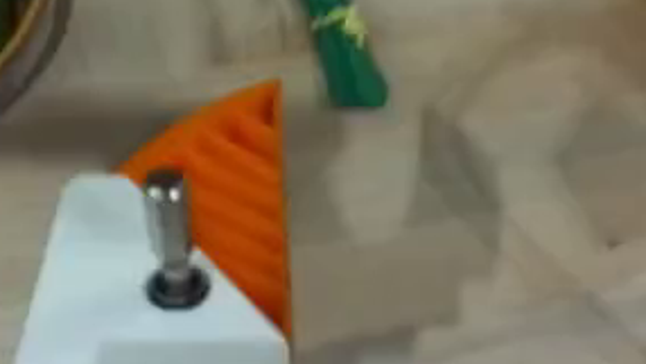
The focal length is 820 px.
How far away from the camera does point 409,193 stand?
0.405m

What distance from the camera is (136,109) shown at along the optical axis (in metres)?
0.381

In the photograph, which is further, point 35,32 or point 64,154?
point 64,154

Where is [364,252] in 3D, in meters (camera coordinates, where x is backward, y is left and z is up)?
(-0.397, -0.020, -0.033)

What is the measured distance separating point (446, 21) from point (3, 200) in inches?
9.12

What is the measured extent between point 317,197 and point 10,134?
0.476 ft

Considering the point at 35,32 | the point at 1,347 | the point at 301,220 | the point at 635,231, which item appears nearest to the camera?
the point at 35,32

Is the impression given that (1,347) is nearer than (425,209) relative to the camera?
Yes

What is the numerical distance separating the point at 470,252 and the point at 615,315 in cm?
8.0

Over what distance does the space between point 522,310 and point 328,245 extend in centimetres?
10.1

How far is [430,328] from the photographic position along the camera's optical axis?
1.314ft

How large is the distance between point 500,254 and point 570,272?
0.037m

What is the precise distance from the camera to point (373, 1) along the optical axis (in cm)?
41.2

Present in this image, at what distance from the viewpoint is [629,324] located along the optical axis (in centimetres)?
42.3

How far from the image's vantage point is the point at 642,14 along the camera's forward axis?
44.3cm

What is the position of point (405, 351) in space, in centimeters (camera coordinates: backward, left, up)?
(-39.7, -3.8, -7.9)

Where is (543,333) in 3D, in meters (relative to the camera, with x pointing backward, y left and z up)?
(-0.413, -0.106, -0.072)

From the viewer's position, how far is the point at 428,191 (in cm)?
40.7

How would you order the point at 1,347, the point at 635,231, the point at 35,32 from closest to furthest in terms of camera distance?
the point at 35,32 → the point at 1,347 → the point at 635,231

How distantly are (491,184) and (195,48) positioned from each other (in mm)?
161

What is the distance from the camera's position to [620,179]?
0.430m

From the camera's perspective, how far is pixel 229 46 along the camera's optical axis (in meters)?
0.394

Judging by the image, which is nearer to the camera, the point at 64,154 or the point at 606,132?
the point at 64,154
